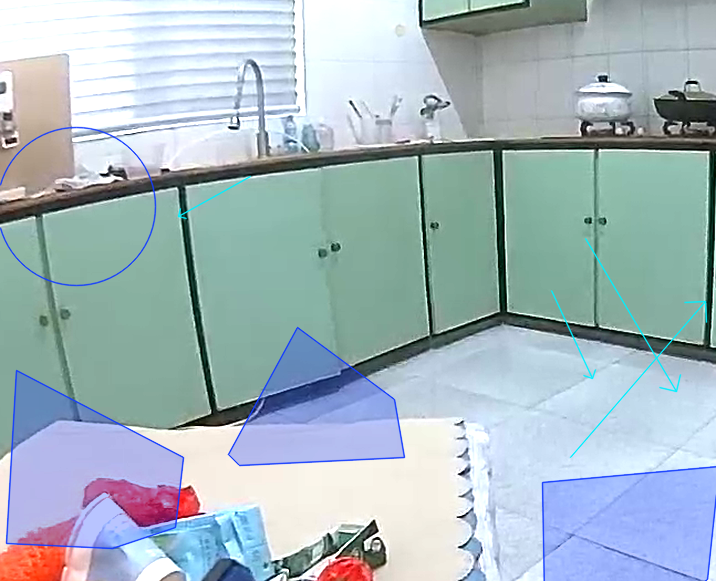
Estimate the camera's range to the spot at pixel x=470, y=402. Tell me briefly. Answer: About 208 centimeters from the camera.
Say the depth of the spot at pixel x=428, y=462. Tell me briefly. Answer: 61 centimeters from the camera.
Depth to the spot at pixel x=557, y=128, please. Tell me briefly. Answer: Close to 310 centimeters.
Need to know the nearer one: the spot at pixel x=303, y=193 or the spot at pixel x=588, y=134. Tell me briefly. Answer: The spot at pixel x=303, y=193 is nearer.
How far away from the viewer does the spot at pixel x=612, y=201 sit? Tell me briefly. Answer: I'd estimate 236 centimeters.
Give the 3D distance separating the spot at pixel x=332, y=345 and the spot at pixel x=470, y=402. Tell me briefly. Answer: About 53 centimeters, straight-line.
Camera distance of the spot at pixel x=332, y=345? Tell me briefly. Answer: It's about 233 centimeters away.
